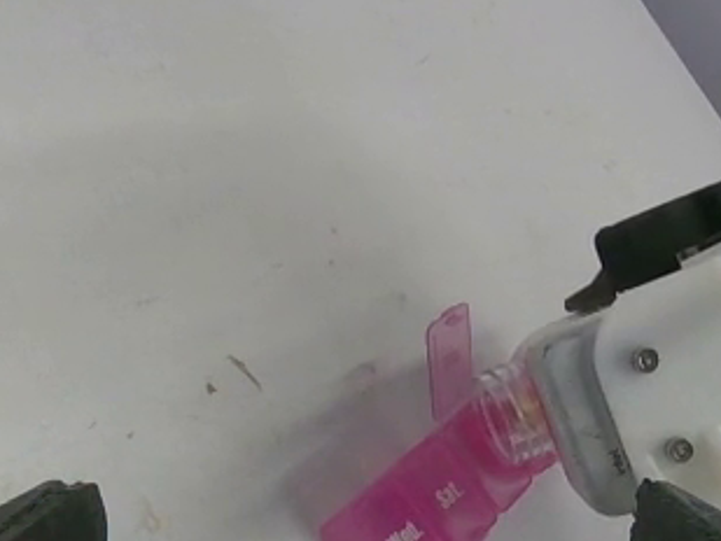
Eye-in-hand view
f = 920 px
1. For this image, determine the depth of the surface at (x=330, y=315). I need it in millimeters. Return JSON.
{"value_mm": 355}
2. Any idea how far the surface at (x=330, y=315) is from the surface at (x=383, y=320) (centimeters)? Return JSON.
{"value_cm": 2.6}
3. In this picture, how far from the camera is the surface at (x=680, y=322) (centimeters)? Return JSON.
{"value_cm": 18.5}
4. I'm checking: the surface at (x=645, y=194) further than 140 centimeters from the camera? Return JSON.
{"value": false}
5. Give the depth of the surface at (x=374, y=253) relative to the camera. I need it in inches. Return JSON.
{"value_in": 15.3}
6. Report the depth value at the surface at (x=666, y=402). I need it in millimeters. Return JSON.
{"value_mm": 184}
